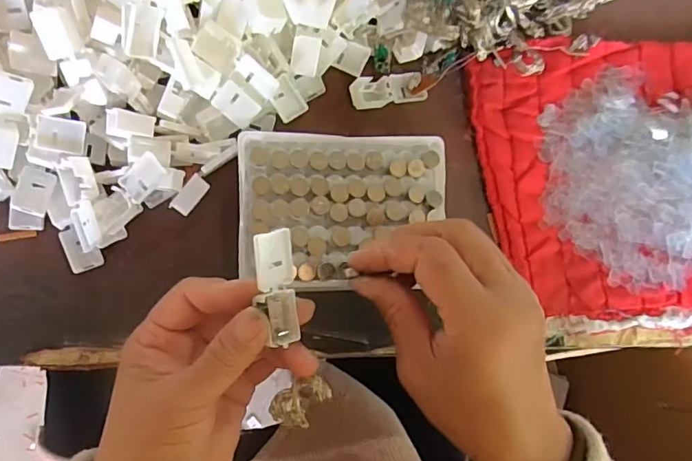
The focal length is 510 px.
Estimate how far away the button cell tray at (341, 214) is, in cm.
31.3
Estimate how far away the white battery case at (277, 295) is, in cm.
24.3
